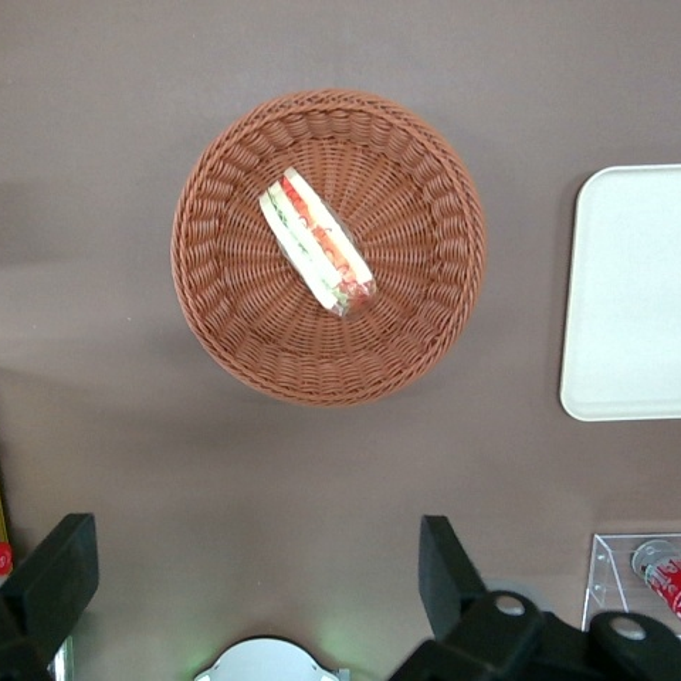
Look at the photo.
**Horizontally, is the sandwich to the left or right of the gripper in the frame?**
right

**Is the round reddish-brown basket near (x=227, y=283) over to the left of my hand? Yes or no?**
yes

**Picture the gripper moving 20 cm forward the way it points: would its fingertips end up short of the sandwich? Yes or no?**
yes

